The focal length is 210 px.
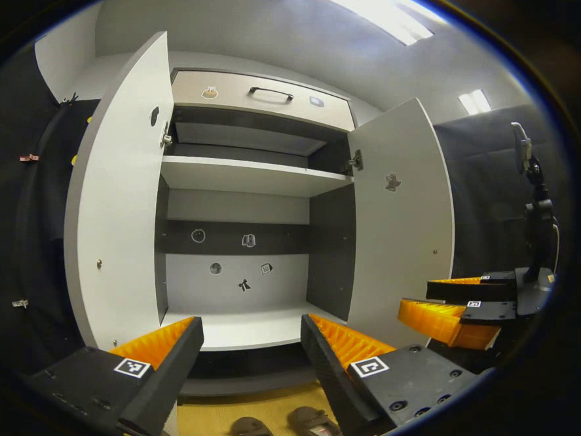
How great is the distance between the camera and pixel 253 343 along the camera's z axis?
36.3cm

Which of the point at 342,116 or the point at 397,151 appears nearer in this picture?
the point at 397,151

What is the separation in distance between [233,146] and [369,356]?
2.394ft

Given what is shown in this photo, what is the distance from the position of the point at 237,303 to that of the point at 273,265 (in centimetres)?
18.7

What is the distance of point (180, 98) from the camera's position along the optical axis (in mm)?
358

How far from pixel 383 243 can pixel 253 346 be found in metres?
0.383

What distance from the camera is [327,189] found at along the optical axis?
2.117 feet

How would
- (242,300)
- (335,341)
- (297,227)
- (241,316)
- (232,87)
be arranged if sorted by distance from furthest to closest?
(297,227) > (242,300) > (241,316) > (232,87) > (335,341)

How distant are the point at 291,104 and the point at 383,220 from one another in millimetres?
393

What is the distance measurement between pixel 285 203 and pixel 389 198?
369mm

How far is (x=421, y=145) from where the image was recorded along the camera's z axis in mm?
348

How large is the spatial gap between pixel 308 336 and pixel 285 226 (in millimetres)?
585

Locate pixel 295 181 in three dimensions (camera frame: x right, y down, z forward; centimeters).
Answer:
(1.4, -11.0, 55.1)

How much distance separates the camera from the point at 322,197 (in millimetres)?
696

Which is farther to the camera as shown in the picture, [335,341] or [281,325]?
[281,325]

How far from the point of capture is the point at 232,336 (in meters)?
0.388

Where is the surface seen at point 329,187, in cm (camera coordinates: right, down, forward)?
(12.0, -10.4, 62.9)

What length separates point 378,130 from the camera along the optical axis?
1.516 feet

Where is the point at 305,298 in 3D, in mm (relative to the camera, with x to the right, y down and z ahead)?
(64, 328, 709)

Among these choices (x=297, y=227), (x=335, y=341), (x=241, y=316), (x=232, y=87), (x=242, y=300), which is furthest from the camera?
(x=297, y=227)

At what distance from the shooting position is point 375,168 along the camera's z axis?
0.485 metres

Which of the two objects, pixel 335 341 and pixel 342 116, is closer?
pixel 335 341

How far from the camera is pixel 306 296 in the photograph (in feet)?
2.332
